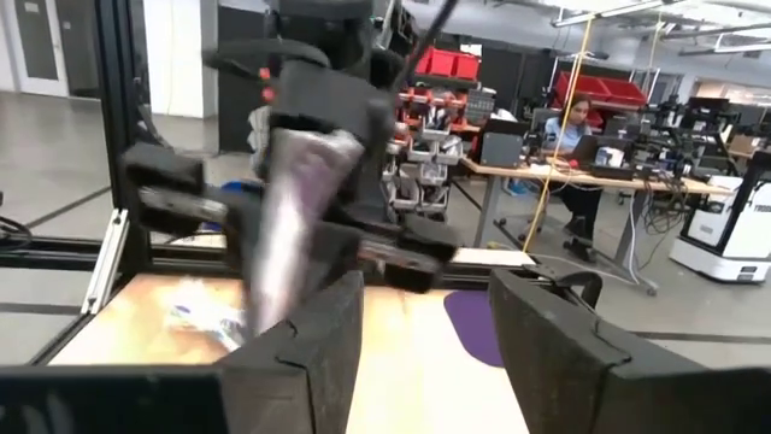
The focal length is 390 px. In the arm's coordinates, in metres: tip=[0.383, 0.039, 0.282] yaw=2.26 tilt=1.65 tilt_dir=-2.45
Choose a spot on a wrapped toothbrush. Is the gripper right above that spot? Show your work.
Wrapped toothbrush: at (295, 217)
Going straight down, the gripper lands: below the picture
Error right in the picture ≈ -0.055 m
Error up in the picture ≈ 0.088 m
Picture right, in the arm's axes = (cos(yaw), sin(yaw)) = (cos(2.26), sin(2.26)) = (-0.636, 0.772)
Picture up, in the arm's axes = (-sin(yaw), cos(yaw)) = (-0.772, -0.636)
Move = error right × picture right + error up × picture up = -0.055 × (-0.636, 0.772) + 0.088 × (-0.772, -0.636) = (-0.033, -0.098) m
New position = tip + move = (0.383, 0.039) + (-0.033, -0.098) = (0.350, -0.059) m
Length of the move = √((-0.033)² + (-0.098)²) = 0.103 m
Lined up (within 0.02 m)? 0.103 ≥ 0.02, so no
